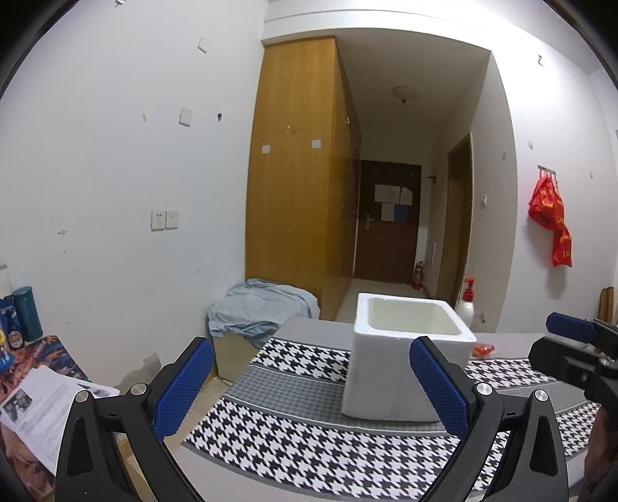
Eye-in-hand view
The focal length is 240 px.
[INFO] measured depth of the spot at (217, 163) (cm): 123
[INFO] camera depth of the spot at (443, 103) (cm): 199
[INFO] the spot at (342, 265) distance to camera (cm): 256
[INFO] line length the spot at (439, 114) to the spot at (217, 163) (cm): 283
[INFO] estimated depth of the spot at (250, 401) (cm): 35
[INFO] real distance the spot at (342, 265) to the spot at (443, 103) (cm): 235
